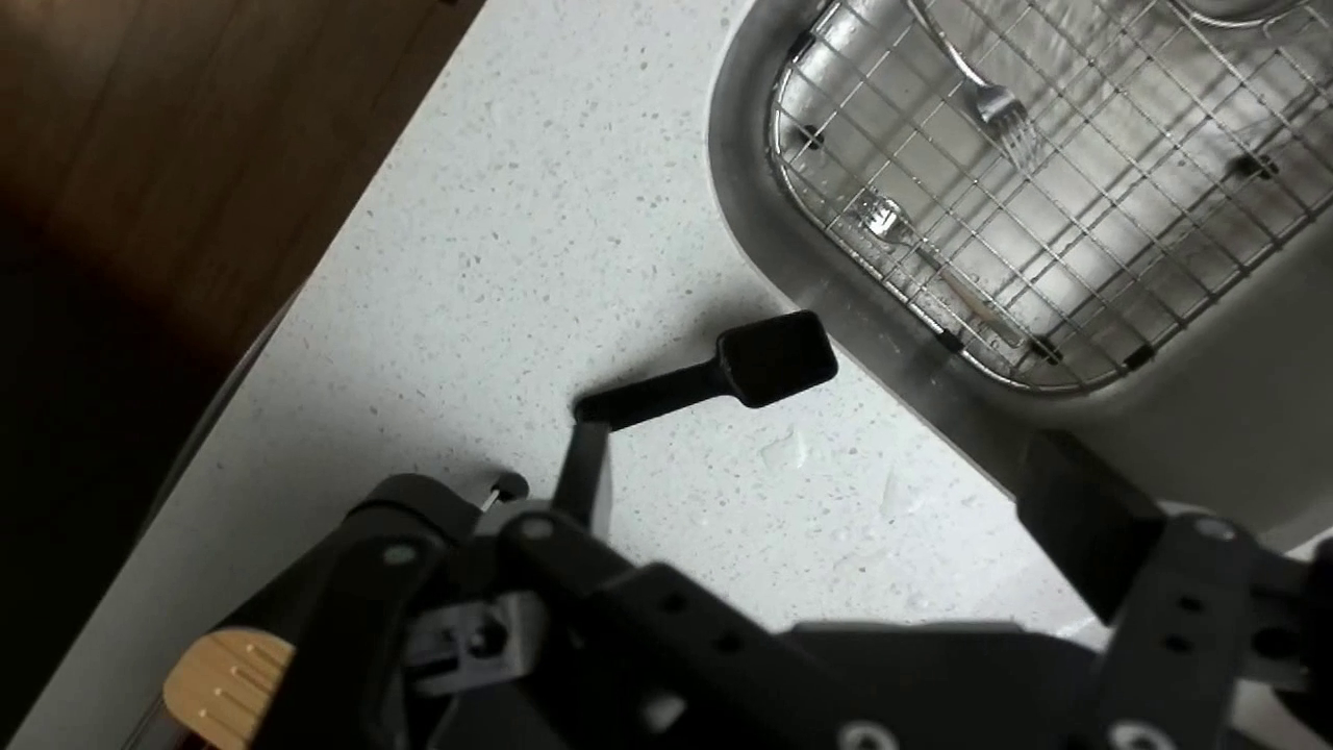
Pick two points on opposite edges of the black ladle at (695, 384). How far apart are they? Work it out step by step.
Physical size ≈ 14.0 cm
Edges: (586, 421), (828, 341)
Size in pixels = √((828 − 586)² + (421 − 341)²) = 255 px
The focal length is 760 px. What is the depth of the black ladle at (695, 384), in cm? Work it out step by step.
Distance from the camera = focal length × physical size ÷ size in pixels = 760 × 14.0 ÷ 255 = 41.7 cm
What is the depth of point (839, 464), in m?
0.427
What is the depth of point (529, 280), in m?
0.417
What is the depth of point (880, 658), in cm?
9.2
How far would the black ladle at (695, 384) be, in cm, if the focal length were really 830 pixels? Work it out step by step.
Distance from the camera = focal length × physical size ÷ size in pixels = 830 × 14.0 ÷ 255 = 45.6 cm
